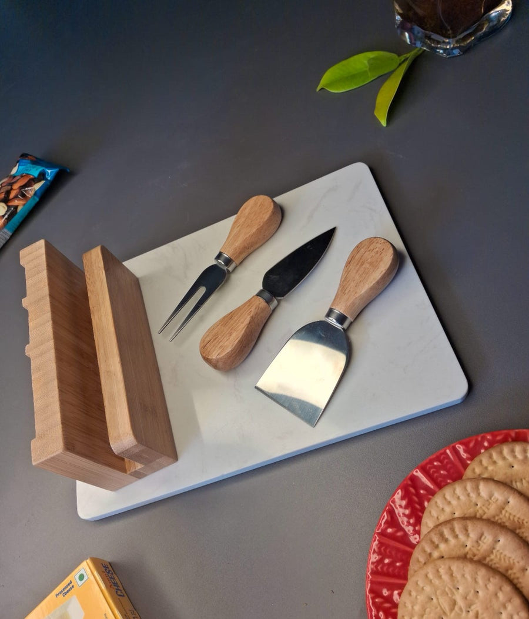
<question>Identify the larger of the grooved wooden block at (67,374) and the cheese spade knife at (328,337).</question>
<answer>grooved wooden block</answer>
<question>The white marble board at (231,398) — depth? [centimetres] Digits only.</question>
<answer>57.8</answer>
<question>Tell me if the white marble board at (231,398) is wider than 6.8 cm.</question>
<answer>yes</answer>
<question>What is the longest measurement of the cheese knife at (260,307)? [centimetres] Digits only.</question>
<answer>11.6</answer>
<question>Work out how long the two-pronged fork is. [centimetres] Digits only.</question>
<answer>11.6</answer>
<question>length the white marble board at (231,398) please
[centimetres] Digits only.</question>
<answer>25.4</answer>
